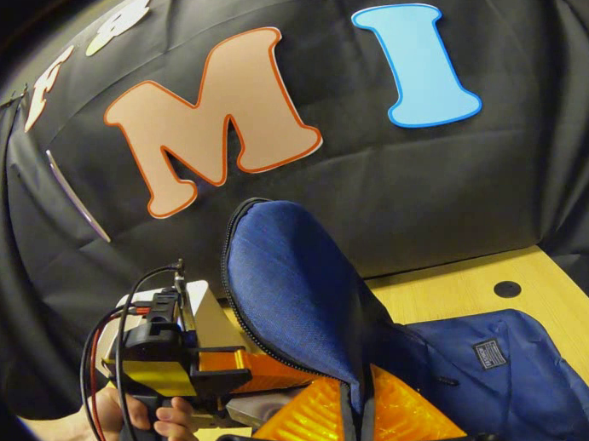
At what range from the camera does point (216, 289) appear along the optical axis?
25.98 inches

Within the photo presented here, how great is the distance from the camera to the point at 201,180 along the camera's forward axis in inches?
20.13

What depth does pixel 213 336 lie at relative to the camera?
0.465 meters

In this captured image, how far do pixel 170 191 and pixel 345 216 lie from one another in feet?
1.155

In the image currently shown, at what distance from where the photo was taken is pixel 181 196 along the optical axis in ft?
1.729

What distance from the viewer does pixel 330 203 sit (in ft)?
1.660

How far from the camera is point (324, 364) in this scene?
99 mm

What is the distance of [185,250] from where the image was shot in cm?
59.4

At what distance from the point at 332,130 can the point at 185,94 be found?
0.280 m

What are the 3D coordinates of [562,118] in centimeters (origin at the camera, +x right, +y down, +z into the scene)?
(48.7, -27.5, 32.6)

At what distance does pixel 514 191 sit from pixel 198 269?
0.706 metres

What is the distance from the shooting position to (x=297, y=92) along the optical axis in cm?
42.7

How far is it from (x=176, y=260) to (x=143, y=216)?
141 millimetres

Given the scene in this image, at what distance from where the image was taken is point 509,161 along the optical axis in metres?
0.401

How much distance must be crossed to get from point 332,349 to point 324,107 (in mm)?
433

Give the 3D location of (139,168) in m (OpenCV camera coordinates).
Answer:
(-0.322, -0.135, 0.505)

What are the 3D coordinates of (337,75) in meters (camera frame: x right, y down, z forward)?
(0.055, -0.280, 0.408)

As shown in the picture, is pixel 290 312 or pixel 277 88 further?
pixel 277 88

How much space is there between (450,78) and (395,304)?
1.659ft

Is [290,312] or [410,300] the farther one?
[410,300]
